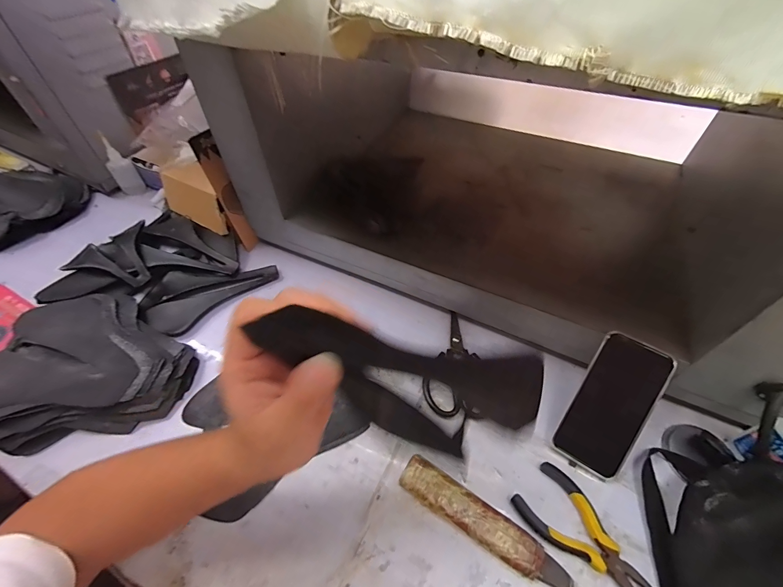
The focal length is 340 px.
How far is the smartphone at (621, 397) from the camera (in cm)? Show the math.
Opposite edges: (646, 344), (578, 464)
Real size parallel to the image plane ≈ 16.6 cm
Size in pixels = sqrt((646 - 578)^2 + (464 - 344)^2) = 138 px
Depth = focal length * real size / size in pixels = 340 * 16.6 / 138 = 40.9 cm
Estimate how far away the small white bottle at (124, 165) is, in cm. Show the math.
Opposite edges: (98, 131), (139, 194)
Real size parallel to the image plane ≈ 16.4 cm
Size in pixels = sqrt((139 - 98)^2 + (194 - 131)^2) = 75 px
Depth = focal length * real size / size in pixels = 340 * 16.4 / 75 = 74.3 cm
